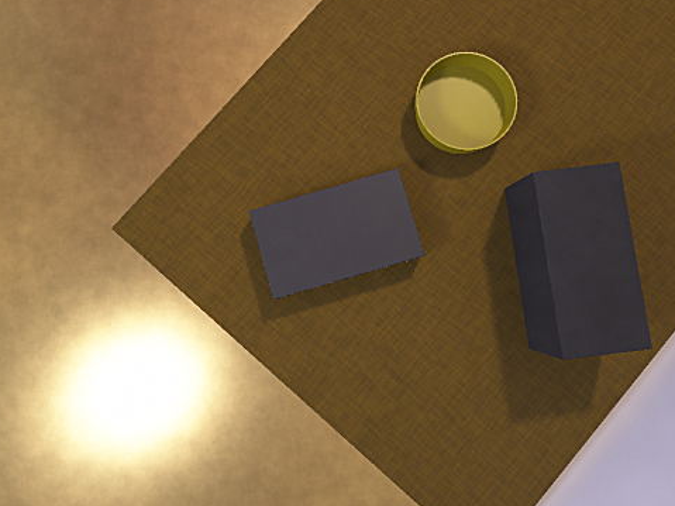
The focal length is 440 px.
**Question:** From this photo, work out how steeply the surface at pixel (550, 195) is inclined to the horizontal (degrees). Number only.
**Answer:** 0

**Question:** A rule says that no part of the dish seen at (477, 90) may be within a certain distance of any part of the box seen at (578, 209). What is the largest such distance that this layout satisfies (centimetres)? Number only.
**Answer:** 6.5

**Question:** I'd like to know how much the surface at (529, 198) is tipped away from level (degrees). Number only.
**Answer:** 90

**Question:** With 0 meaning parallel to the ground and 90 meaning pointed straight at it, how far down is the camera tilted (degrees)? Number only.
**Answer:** 86

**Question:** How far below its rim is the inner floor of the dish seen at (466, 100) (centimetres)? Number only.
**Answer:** 3.0

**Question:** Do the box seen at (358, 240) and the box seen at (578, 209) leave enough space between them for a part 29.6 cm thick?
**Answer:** no

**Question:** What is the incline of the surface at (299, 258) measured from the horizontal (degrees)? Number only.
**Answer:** 0

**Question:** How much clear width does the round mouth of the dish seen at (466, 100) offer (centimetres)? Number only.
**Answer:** 14.5

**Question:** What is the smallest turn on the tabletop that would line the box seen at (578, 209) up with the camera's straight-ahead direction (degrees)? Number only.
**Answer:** 9

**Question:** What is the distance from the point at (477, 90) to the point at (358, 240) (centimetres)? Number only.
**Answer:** 30.1

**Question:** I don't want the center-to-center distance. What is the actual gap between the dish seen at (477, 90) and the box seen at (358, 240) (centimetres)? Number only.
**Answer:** 6.9

